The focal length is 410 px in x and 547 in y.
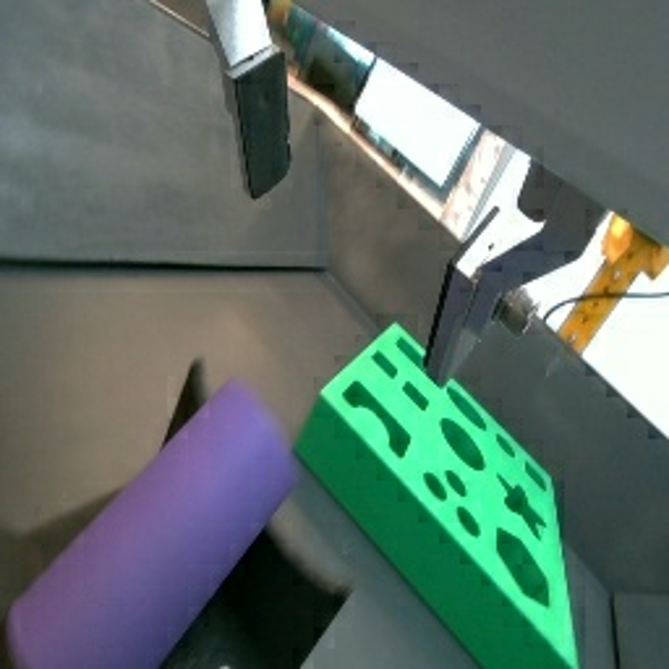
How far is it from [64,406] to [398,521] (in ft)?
0.776

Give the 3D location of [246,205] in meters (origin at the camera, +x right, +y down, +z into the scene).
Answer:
(-0.100, -0.121, 0.509)

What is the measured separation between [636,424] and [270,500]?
50.1 centimetres

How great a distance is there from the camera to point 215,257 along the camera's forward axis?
1.500ft

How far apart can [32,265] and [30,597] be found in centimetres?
23.5

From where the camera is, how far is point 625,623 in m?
0.437

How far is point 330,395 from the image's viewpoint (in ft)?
1.065

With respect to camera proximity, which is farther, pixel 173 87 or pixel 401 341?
pixel 401 341

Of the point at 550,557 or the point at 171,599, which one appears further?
the point at 550,557

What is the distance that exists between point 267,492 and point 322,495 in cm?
16.4

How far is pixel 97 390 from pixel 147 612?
0.164 meters

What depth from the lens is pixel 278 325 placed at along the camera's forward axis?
46.1 centimetres

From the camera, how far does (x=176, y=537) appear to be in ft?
0.488

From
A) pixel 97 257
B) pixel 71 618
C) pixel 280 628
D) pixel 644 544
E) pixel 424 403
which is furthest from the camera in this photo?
pixel 644 544

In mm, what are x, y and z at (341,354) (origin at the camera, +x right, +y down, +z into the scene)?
(17, 18, 499)

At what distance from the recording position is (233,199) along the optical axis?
49.1cm

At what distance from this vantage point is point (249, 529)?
166mm

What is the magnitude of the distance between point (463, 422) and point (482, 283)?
0.359 m

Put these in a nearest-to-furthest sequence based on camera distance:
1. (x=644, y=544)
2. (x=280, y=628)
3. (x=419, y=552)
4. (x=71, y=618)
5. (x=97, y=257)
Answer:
(x=71, y=618) < (x=280, y=628) < (x=419, y=552) < (x=97, y=257) < (x=644, y=544)

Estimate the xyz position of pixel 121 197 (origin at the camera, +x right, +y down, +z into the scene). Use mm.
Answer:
(-186, -93, 366)

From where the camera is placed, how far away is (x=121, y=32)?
1.253 feet

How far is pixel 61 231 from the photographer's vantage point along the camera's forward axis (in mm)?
321

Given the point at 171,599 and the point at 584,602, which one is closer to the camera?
the point at 171,599
